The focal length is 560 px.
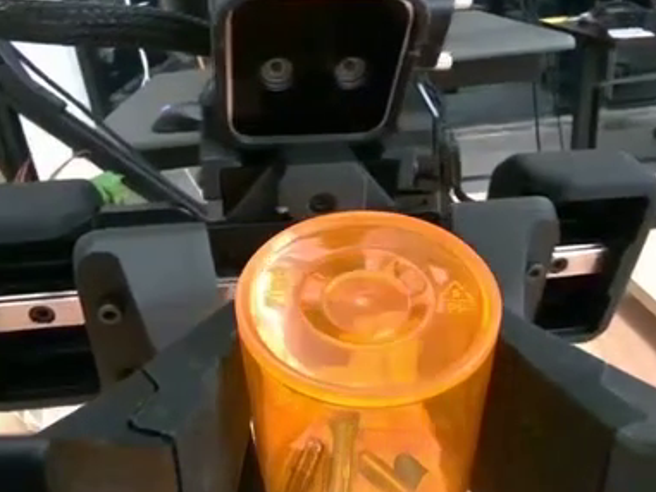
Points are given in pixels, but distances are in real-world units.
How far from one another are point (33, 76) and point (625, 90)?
326.7 centimetres

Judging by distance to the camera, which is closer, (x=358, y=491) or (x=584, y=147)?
(x=358, y=491)

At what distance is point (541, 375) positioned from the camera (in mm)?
74

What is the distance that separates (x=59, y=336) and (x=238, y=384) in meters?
0.072

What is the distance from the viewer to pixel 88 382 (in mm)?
141

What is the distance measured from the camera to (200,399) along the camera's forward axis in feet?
0.222

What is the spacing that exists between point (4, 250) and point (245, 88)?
63mm

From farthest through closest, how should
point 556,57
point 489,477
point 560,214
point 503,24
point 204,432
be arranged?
1. point 503,24
2. point 556,57
3. point 560,214
4. point 489,477
5. point 204,432

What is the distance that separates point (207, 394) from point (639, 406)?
51 millimetres

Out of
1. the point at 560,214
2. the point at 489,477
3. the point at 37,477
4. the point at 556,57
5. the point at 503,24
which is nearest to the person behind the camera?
the point at 37,477

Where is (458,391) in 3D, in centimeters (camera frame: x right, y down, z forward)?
(1.8, 2.0, 7.7)

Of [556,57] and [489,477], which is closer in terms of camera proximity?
[489,477]

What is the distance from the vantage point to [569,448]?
0.223 ft

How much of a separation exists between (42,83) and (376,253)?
1.570 ft

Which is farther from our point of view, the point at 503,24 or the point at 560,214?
the point at 503,24

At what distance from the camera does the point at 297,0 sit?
0.344ft

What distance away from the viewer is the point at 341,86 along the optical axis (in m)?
0.123

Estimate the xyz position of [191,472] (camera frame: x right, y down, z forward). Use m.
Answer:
(-0.016, 0.026, 0.065)

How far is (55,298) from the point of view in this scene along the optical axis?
0.410ft

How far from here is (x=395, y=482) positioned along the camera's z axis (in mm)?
83

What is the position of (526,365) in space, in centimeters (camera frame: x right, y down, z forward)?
(2.7, 1.6, 7.8)

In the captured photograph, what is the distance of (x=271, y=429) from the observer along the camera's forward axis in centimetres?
8.5

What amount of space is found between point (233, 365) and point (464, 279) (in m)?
0.037
